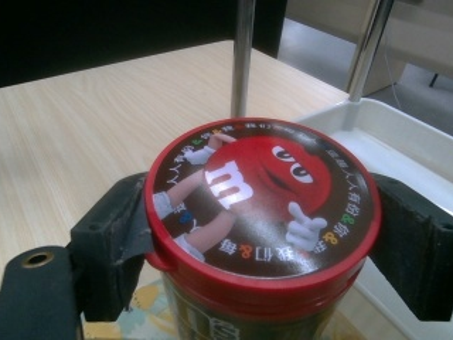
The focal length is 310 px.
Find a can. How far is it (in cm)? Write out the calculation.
Position in the image: (262, 203)
Opposite edges: (152, 228), (378, 228)
Size in pixels = 378 - 152 = 226 px
Real size ≈ 5.4 cm
Distance from the camera = focal length × real size / size in pixels = 310 × 5.4 / 226 = 7.4 cm
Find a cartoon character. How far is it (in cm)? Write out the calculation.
Position in the image: (262, 174)
Opposite edges: (155, 201), (328, 186)
Size in pixels = √((328 - 155)² + (201 - 186)²) = 174 px
Real size ≈ 4.6 cm
Distance from the camera = focal length × real size / size in pixels = 310 × 4.6 / 174 = 8.2 cm
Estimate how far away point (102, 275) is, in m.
0.065
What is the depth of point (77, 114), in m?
0.433
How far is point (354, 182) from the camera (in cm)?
8.4
